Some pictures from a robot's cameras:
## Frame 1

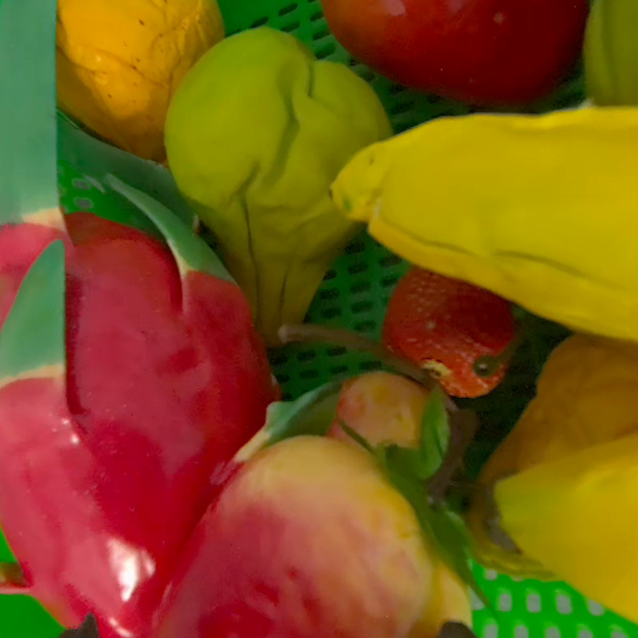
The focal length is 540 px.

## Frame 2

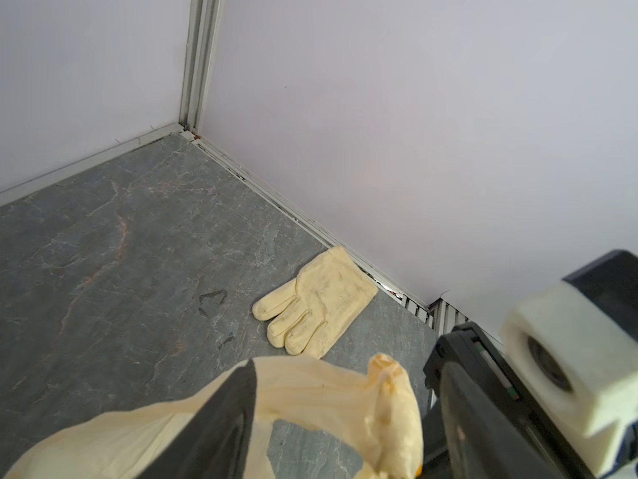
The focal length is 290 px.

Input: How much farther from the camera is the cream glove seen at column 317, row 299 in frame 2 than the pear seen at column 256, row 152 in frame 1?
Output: 38.7 cm.
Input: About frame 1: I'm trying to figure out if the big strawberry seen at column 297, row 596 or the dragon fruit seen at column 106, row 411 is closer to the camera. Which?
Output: The big strawberry.
